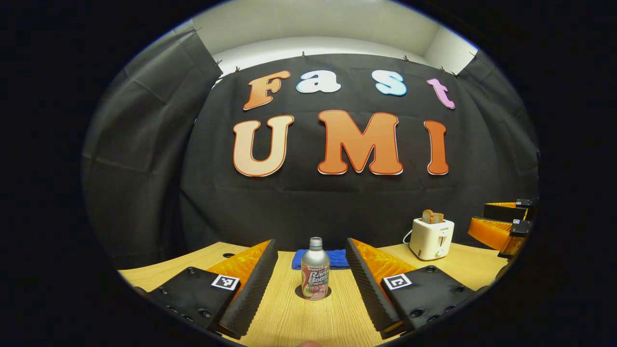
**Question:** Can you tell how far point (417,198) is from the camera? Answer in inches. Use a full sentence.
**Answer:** From the lens, point (417,198) is about 20.4 inches away.

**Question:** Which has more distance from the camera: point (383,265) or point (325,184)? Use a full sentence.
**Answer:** Comparing how far point (325,184) and point (383,265) are from the camera, the farther is point (325,184).

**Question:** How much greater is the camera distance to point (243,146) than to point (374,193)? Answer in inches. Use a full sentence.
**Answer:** The extra depth of point (243,146) over point (374,193) is 3.4 inches.

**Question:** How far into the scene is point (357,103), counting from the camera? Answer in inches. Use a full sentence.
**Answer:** The depth of point (357,103) is 24.6 inches.

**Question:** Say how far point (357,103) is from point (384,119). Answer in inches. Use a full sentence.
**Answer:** The 3D distance between point (357,103) and point (384,119) comes to 6.0 inches.

